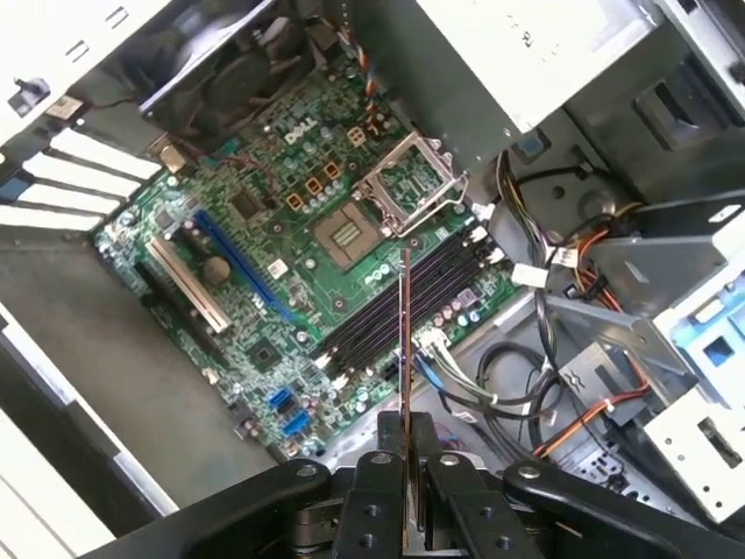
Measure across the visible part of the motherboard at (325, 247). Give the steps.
Real size ≈ 24.8 cm
Edges: (189, 354), (446, 155)
Apparent size = √((446 − 189)² + (354 − 155)²) = 325 px
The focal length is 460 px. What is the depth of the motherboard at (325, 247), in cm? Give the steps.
Depth = focal length × real size / apparent size = 460 × 24.8 / 325 = 35.1 cm
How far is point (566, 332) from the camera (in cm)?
36.8
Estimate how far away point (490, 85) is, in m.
0.209
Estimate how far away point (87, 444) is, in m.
0.210
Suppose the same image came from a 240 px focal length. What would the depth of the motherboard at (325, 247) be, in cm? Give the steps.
Depth = focal length × real size / apparent size = 240 × 24.8 / 325 = 18.3 cm
